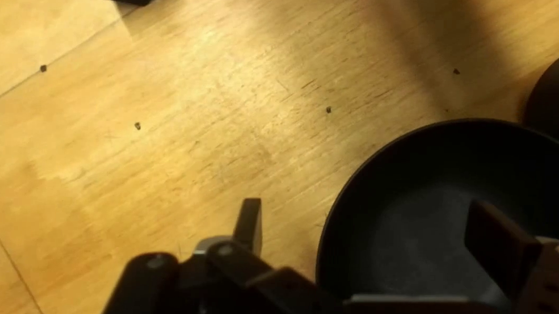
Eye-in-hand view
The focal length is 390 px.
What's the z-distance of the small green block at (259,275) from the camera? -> No small green block in this image.
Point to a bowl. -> (419,242)
